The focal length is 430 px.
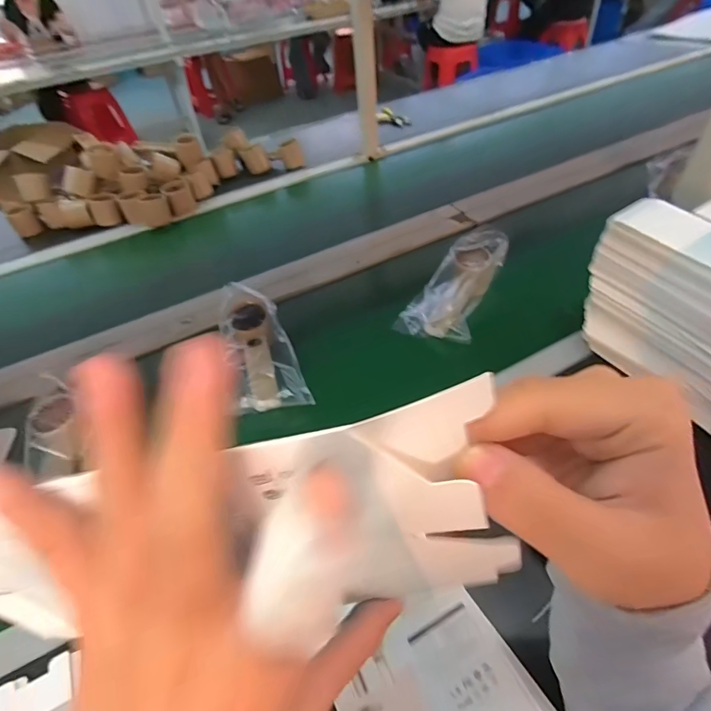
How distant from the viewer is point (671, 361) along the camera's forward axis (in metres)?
0.448

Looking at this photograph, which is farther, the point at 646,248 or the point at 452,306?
the point at 452,306

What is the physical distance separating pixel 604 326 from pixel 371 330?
29.6cm

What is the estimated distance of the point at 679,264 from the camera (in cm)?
39.0

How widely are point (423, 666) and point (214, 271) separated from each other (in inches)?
39.24

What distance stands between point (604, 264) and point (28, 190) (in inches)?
43.69

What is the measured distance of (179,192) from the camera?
91.2cm

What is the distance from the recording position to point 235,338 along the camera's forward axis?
56.9cm

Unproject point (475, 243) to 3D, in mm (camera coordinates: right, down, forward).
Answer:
(185, -173, 659)

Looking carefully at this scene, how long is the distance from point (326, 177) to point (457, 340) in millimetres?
710

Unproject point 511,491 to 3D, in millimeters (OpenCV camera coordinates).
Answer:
(44, 39, 121)

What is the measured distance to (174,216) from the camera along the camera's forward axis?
916 mm

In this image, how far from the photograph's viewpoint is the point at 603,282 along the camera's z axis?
18.68 inches

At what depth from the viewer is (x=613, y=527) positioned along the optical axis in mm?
123

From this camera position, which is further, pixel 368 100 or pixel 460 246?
pixel 368 100

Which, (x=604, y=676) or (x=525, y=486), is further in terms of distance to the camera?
(x=604, y=676)

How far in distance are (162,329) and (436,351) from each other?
0.416 metres

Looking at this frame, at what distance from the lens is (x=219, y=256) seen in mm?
1094

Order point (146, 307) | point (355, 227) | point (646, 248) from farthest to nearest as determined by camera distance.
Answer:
point (355, 227)
point (146, 307)
point (646, 248)

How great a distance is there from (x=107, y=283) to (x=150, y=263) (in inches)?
4.37

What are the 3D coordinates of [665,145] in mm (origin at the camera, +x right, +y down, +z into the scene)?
(580, -393, 800)

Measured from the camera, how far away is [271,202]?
3.623ft

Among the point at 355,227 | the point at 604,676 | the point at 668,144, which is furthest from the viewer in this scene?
the point at 355,227
